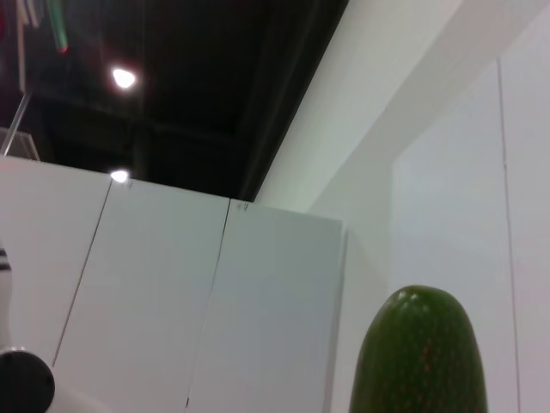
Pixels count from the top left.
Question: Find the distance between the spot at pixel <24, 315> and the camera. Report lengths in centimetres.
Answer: 133.3 centimetres or so.

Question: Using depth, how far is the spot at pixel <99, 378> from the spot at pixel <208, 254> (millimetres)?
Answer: About 425 millimetres apart.

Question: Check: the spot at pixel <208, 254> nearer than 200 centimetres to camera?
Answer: Yes

